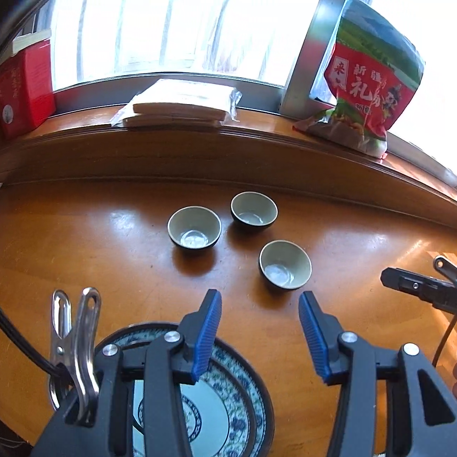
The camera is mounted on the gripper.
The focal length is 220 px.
teleop here, will the bowl @ <285, 265> fit between the pads at 90 mm open? Reply YES or NO.
YES
Tell me the distance from the camera to the bowl @ <285, 265>. Answer in mm.
~257 mm
From this vantage point, how far off is the blue-patterned plate @ <229, 410>? Answer in mm.
~144 mm
